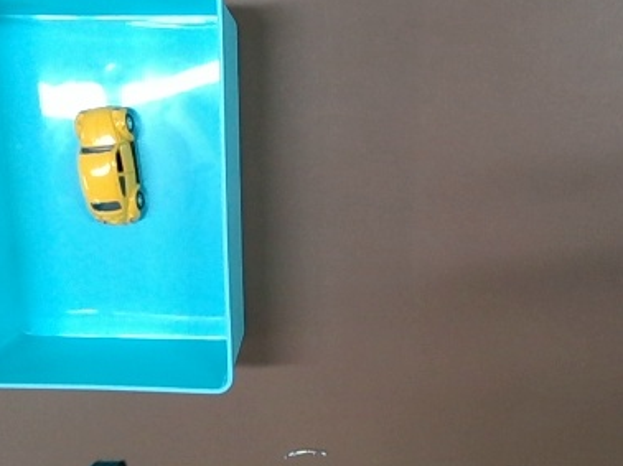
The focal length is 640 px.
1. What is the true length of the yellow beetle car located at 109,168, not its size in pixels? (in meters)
It's about 0.102 m long.
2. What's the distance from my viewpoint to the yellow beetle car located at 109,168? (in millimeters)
About 556 mm.
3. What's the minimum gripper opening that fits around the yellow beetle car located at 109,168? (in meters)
Something like 0.048 m.
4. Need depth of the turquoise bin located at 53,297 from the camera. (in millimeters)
Looks like 619 mm.
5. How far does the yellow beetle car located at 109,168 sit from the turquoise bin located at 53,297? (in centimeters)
15.4 cm or so.
